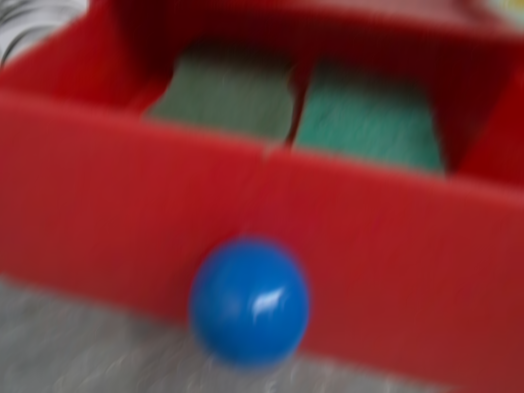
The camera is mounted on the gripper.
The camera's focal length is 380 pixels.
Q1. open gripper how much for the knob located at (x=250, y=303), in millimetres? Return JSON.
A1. {"answer_mm": 30}

